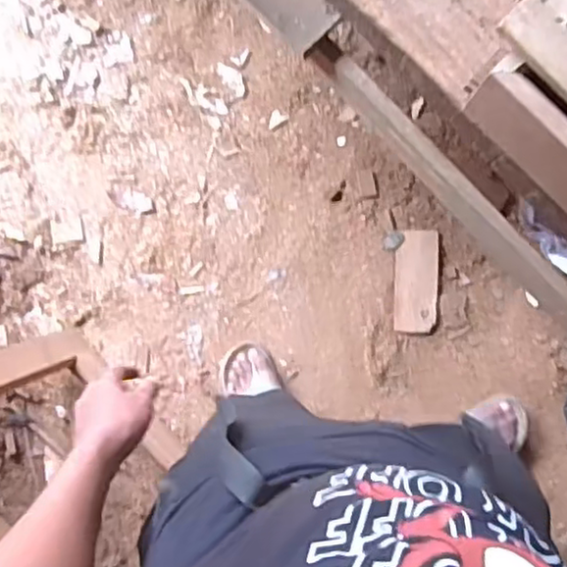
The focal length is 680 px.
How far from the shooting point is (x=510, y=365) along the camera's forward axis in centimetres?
145.0

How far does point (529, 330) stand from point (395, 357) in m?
0.297

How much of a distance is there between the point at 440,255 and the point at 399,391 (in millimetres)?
304

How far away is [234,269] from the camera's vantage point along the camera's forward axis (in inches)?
57.84

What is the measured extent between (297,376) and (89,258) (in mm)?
500

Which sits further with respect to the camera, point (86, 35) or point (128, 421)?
point (86, 35)

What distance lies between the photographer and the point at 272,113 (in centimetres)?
146.0

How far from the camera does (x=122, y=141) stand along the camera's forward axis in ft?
4.827

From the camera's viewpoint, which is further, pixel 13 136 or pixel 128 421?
pixel 13 136

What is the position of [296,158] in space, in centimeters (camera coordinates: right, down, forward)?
(3.3, -26.5, 146.4)

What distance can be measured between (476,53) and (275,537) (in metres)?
0.577

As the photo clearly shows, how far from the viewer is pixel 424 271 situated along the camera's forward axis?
1.448 m

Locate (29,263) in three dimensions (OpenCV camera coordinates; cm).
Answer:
(-51.5, -3.9, 143.6)

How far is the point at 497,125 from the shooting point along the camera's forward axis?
68.1 cm

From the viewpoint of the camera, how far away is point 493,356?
4.755 feet

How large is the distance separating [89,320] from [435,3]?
97.0 cm

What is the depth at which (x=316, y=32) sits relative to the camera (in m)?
1.024

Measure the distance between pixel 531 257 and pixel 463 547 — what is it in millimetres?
772

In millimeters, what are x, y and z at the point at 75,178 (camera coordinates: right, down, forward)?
(-431, -219, 1463)

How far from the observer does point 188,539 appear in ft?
1.643
